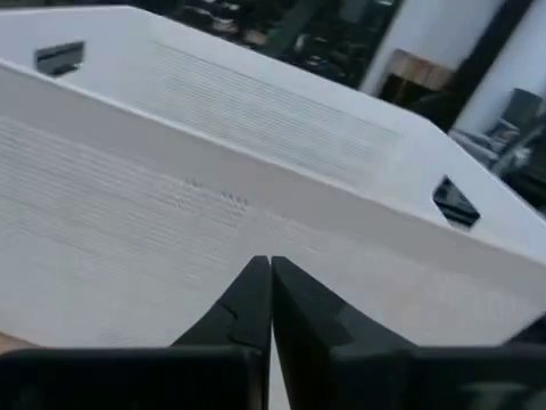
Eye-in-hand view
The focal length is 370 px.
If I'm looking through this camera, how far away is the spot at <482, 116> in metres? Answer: 4.12 m
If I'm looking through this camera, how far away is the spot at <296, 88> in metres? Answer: 0.43 m
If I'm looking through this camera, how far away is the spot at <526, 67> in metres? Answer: 3.87 m
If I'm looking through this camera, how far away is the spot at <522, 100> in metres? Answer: 3.77 m
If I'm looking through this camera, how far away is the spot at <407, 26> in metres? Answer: 4.03 m
